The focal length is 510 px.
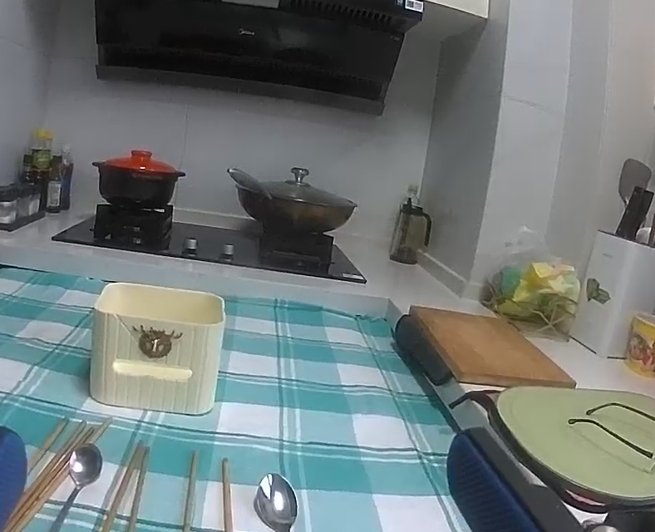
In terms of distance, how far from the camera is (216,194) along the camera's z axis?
158.0 centimetres

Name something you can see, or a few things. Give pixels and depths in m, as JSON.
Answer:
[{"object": "chopsticks", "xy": [133, 516], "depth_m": 0.399}]

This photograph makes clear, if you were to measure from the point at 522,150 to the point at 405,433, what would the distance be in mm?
814

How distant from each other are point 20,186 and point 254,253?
25.98 inches

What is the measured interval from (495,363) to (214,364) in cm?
43.1

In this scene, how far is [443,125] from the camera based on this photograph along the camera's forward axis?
1.510 meters

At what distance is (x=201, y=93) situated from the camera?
4.915 feet

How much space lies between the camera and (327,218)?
4.162ft

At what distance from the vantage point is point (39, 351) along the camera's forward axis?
66.1cm

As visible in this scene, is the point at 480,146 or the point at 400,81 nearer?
the point at 480,146

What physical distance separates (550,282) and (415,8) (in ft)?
2.434

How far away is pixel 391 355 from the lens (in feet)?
3.118

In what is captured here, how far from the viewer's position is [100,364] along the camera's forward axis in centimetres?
56.4

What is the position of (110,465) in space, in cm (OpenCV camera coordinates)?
(-21.7, 20.7, 46.3)

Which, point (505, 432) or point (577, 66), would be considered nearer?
point (505, 432)

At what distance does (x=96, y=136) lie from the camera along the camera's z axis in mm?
1472

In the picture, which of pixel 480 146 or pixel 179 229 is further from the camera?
pixel 179 229

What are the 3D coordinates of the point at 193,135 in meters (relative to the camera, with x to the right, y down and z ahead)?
(-0.410, -0.412, 1.524)
